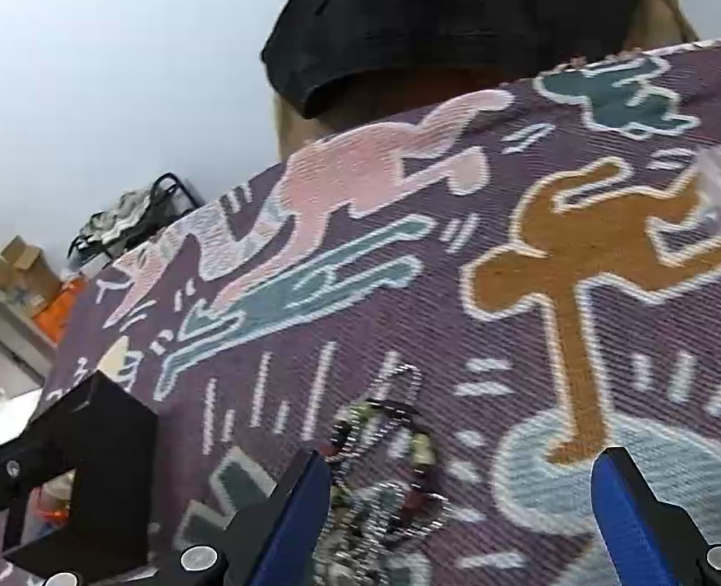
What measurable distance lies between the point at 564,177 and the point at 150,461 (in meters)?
0.32

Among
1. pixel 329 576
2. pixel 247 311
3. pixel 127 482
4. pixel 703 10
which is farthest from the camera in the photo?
pixel 703 10

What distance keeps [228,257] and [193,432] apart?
0.18 metres

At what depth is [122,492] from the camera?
0.27 meters

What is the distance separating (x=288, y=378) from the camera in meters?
0.29

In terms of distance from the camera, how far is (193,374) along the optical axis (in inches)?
13.73

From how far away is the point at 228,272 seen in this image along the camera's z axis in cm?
42.4

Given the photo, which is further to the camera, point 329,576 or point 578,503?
point 329,576

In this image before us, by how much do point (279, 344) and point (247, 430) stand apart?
6.0cm

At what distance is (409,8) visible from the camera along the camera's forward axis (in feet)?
1.71

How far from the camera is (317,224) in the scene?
0.40 meters

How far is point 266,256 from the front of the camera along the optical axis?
40.6 cm

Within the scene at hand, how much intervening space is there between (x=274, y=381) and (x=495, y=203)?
173 millimetres

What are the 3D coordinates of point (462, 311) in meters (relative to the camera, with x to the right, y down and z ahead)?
(0.052, 0.010, 0.257)

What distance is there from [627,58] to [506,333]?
0.27m

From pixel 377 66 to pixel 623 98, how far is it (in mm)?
299

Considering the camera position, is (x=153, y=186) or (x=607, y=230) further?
(x=153, y=186)

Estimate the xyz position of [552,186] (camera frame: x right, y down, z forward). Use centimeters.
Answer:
(11.4, -6.6, 28.6)

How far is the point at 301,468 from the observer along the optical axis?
0.352 feet

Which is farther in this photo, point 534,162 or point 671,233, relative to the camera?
point 534,162

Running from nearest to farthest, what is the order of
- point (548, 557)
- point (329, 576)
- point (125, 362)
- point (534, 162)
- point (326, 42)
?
point (548, 557), point (329, 576), point (534, 162), point (125, 362), point (326, 42)

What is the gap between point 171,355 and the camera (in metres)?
0.39

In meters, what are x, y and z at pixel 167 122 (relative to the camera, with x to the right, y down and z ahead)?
(-0.746, -0.639, 1.741)
